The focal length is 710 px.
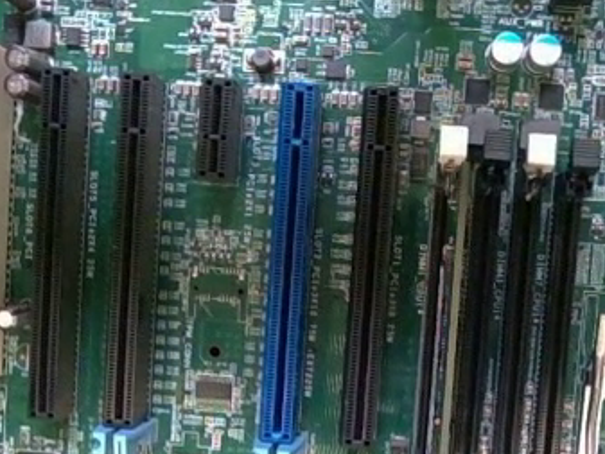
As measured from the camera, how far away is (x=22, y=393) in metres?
0.195

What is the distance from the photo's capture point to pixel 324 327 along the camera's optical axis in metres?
0.185

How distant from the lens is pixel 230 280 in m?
0.188

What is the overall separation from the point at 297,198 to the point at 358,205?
0.050 feet

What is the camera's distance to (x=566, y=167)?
17.5 centimetres

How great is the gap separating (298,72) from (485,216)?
0.199 ft

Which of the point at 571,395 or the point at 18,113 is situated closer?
the point at 571,395

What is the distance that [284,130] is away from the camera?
0.588 ft

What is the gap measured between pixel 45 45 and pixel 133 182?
0.143 ft

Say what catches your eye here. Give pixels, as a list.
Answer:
- ram [447, 397]

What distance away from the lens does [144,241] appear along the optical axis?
186 mm

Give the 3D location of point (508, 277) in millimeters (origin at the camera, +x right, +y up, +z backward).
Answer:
(53, -13, -176)

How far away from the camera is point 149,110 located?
0.607 feet

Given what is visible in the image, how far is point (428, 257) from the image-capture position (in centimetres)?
18.0

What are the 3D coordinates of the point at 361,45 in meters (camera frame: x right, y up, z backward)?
(0.016, 0.046, -0.186)

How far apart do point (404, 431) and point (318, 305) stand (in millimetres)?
40

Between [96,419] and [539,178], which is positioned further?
[96,419]

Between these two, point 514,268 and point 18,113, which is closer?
point 514,268
